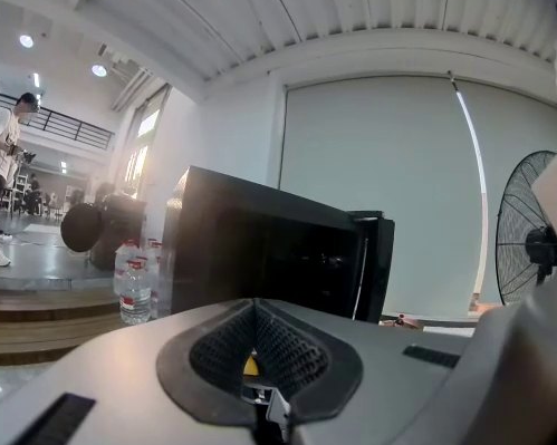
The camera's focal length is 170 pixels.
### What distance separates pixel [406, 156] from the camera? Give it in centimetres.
~126cm.

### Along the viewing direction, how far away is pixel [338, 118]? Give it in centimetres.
~152cm.

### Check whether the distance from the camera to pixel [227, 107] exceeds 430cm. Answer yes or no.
No.

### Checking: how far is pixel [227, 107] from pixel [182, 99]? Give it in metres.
~1.35m.

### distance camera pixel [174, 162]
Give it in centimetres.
~210cm.

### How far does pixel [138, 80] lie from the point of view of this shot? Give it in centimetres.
~301cm.

